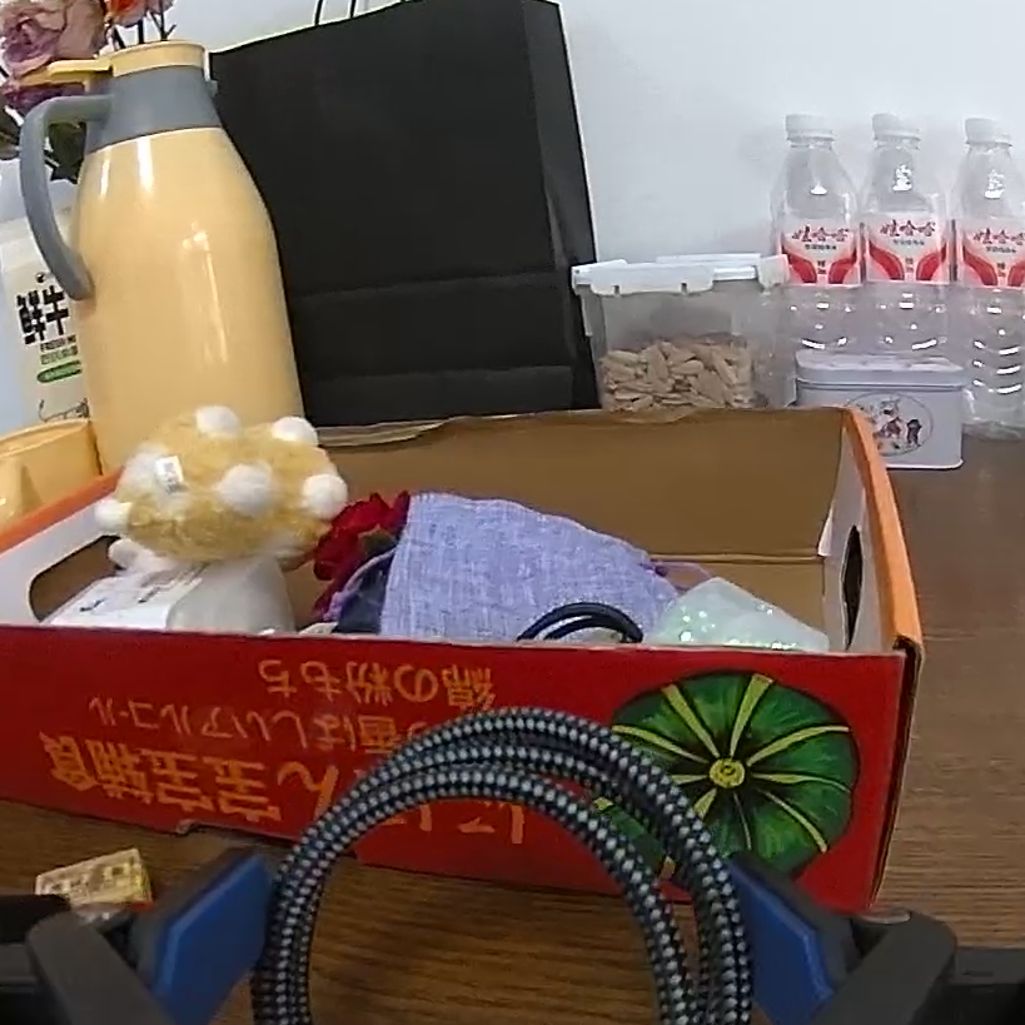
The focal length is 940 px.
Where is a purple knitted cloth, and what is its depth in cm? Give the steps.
Position in the image: (481, 570)
Endpoints: (393, 562), (674, 588)
Apparent span = √((674 − 393)² + (588 − 562)²) = 282 px
Real span ≈ 9.2 cm
Depth = focal length × real span ÷ apparent span = 940 × 9.2 ÷ 282 = 30.7 cm
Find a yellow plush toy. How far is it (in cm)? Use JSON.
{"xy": [217, 491], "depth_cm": 30.9}
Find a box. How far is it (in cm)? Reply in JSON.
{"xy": [168, 734], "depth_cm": 24.1}
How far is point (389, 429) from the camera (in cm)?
42.9
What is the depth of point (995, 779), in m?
0.24
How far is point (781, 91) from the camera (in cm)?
55.5
